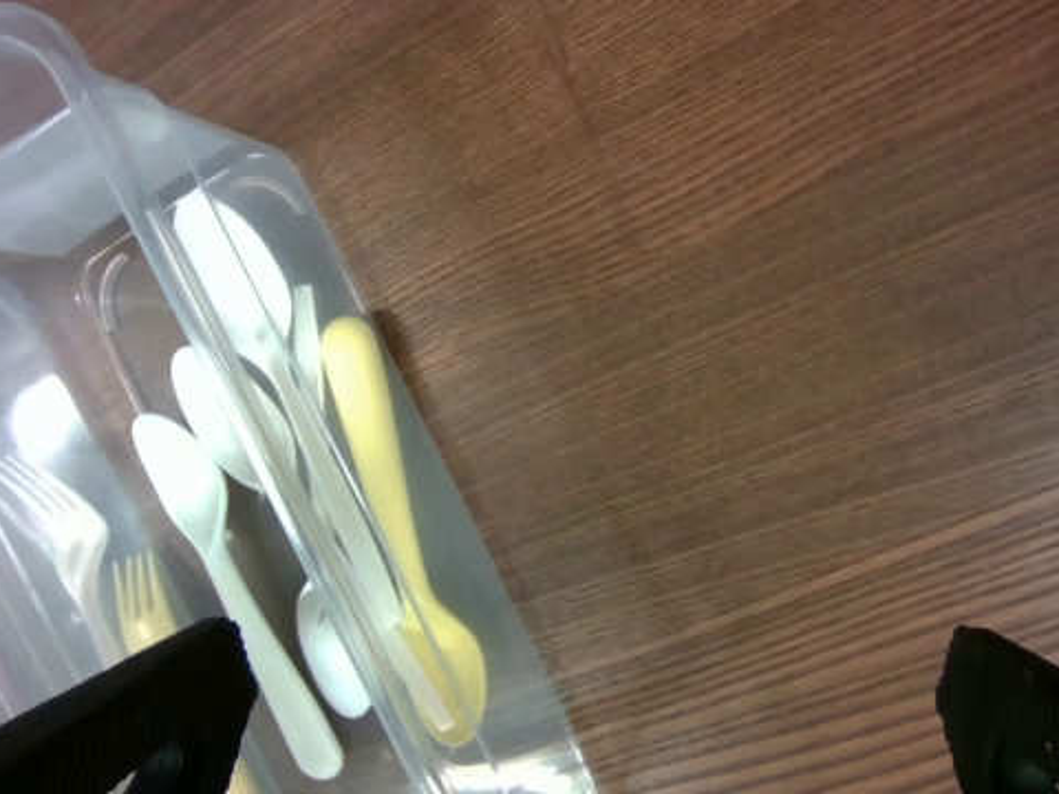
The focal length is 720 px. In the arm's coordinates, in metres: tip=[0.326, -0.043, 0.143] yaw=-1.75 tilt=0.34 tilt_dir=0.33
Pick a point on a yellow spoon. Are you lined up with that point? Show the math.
Yellow spoon: at (351, 353)
Spot straight below the gripper: (672, 437)
Gap right in the image ≈ -0.111 m
Gap up in the image ≈ 0.028 m
Image right, in the arm's axes = (cos(yaw), sin(yaw)) = (cos(-1.75), sin(-1.75)) = (-0.178, -0.984)
Image up, in the arm's axes = (-sin(yaw), cos(yaw)) = (0.984, -0.178)
Move = gap right × image right + gap up × image up = -0.111 × (-0.178, -0.984) + 0.028 × (0.984, -0.178) = (0.047, 0.104) m
Goal = tip + move = (0.326, -0.043) + (0.047, 0.104) = (0.373, 0.061) m
Length of the move = √(0.047² + 0.104²) = 0.114 m
Lined up (within 0.02 m)? 0.114 ≥ 0.02, so no
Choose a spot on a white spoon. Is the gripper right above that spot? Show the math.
White spoon: at (186, 477)
Spot straight below the gripper: (672, 437)
Gap right in the image ≈ -0.181 m
Gap up in the image ≈ -0.020 m
Image right, in the arm's axes = (cos(yaw), sin(yaw)) = (cos(-1.75), sin(-1.75)) = (-0.178, -0.984)
Image up, in the arm's axes = (-sin(yaw), cos(yaw)) = (0.984, -0.178)
Move = gap right × image right + gap up × image up = -0.181 × (-0.178, -0.984) + (-0.020) × (0.984, -0.178) = (0.013, 0.182) m
Goal = tip + move = (0.326, -0.043) + (0.013, 0.182) = (0.339, 0.139) m
Length of the move = √(0.013² + 0.182²) = 0.182 m
Lined up (within 0.02 m)? 0.182 ≥ 0.02, so no
